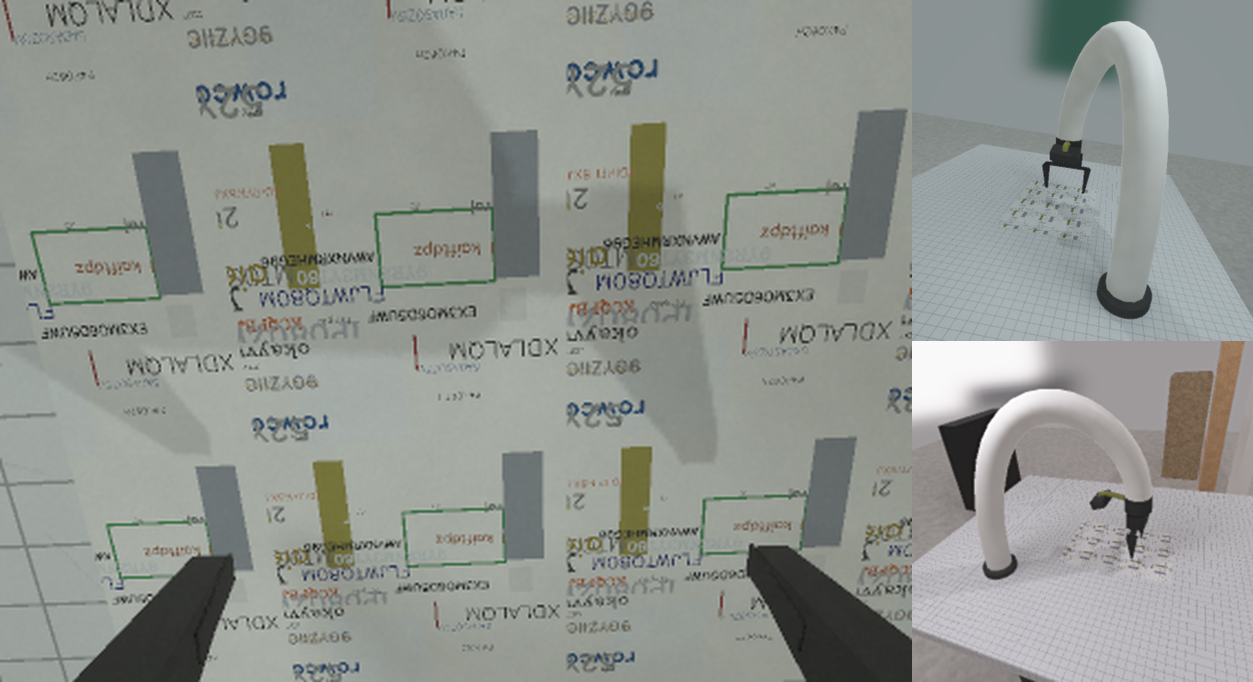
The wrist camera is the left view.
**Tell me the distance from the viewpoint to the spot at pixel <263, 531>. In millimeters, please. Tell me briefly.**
Roughly 170mm.

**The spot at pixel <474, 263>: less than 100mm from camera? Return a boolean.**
false

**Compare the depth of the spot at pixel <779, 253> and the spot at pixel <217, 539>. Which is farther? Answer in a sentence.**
The spot at pixel <217, 539> is deeper.

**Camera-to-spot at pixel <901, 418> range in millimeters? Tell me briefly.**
159mm.

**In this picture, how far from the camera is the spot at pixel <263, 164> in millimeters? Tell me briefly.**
About 141mm.

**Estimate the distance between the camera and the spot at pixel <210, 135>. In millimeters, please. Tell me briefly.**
About 139mm.

